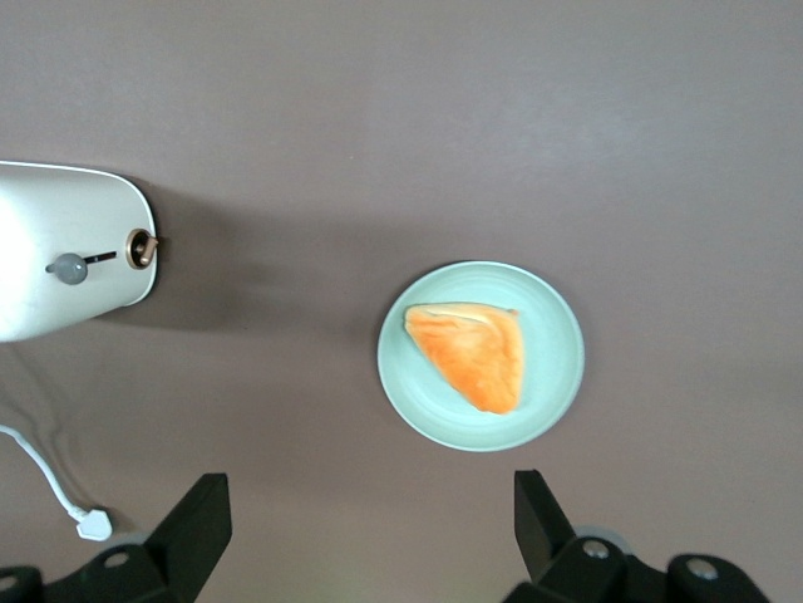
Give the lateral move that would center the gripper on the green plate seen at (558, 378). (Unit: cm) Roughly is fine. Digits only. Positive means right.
16
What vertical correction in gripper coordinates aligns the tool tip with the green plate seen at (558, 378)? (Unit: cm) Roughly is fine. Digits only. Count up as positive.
-6
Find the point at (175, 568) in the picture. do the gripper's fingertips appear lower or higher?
Higher.
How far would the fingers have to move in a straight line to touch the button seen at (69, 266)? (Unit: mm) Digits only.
325
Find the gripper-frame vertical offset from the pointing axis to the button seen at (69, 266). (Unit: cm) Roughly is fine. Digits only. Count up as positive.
5
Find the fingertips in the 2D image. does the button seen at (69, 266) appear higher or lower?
Higher.
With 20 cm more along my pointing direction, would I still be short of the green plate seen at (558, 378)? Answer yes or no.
Yes.
